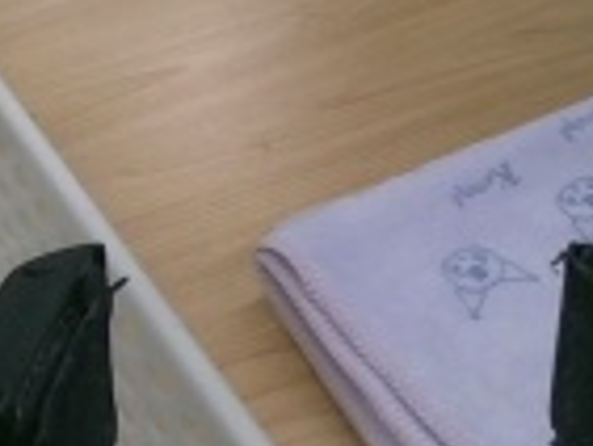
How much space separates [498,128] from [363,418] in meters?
0.17

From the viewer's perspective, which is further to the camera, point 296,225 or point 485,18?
point 485,18

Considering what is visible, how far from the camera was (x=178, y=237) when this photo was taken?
1.059 ft

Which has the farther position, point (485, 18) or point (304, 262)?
point (485, 18)

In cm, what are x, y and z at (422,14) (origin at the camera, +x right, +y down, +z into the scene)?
(6.0, -10.0, 44.8)

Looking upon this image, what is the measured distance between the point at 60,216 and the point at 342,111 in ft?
0.61

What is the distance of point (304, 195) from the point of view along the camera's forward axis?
0.34m

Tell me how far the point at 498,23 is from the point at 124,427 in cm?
29.8

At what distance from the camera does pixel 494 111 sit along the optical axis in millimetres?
394

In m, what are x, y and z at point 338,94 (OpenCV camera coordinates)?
(0.017, -0.054, 0.394)

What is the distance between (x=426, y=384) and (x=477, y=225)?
70 millimetres

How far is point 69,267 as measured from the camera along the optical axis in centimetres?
9.4

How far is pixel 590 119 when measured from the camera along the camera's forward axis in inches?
12.92

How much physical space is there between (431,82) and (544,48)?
0.07 m

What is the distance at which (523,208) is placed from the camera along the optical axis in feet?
1.01

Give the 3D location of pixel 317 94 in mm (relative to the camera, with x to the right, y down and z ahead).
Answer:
(8, -54, 393)

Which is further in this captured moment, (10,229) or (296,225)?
(296,225)

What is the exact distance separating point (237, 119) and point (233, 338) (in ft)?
0.38

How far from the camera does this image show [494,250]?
11.68 inches

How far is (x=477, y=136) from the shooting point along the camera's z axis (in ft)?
1.25

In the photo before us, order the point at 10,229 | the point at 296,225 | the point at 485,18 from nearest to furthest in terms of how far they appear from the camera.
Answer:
1. the point at 10,229
2. the point at 296,225
3. the point at 485,18

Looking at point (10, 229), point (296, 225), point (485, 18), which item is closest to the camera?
point (10, 229)

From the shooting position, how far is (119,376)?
0.22 metres
